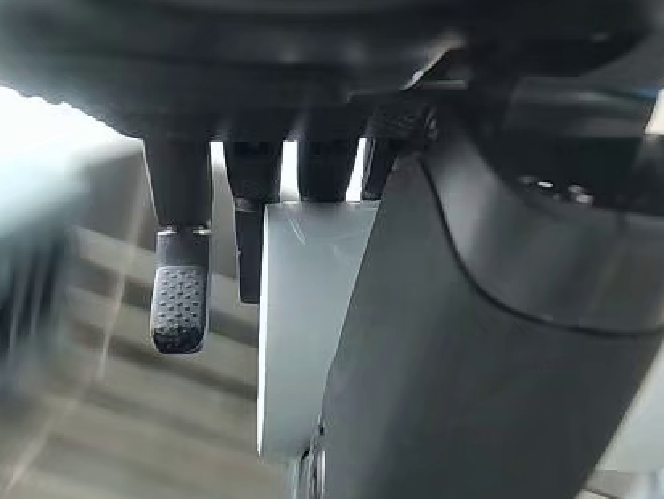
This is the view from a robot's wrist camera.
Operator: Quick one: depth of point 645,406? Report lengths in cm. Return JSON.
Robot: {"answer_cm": 11.3}
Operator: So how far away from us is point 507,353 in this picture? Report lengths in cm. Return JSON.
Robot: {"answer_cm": 6.3}
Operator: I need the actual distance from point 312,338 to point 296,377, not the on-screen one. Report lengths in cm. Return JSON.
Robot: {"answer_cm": 1.0}
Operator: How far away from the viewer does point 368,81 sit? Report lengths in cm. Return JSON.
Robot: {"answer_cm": 6.0}
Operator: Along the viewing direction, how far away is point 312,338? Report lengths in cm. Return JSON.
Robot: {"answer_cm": 11.2}
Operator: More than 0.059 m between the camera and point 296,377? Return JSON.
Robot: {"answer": true}
